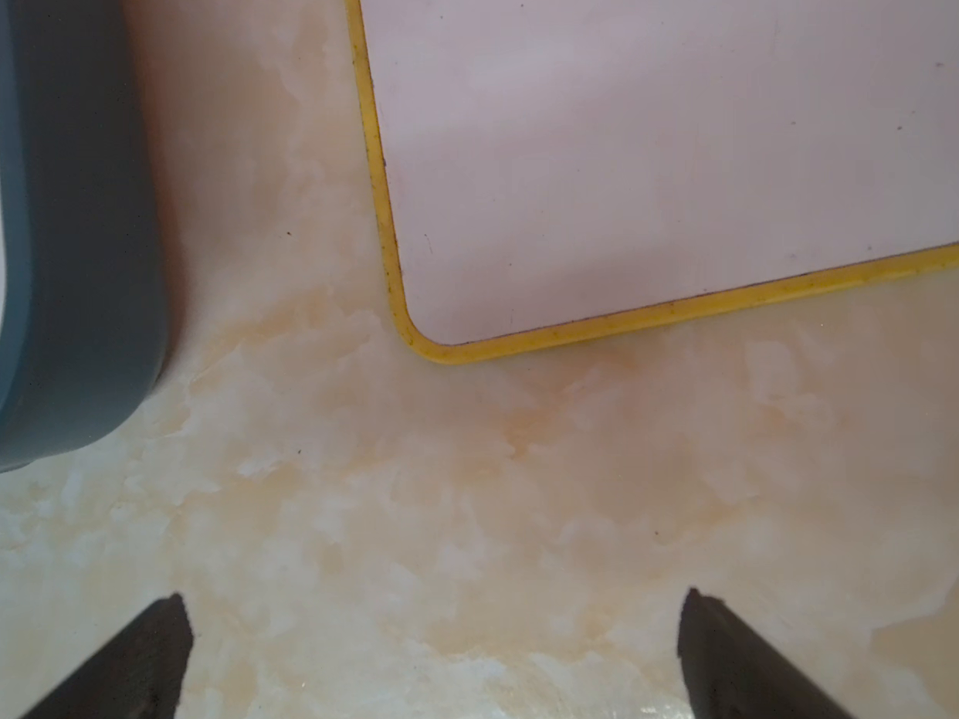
Forward distance along the gripper's axis, fingertips to the box at pixel (69, 210) (metres)?
0.076 metres
I need to point straight at the box at pixel (69, 210). How much left/right, how much up/down (metres)?
Left: 0.097 metres and up: 0.055 metres
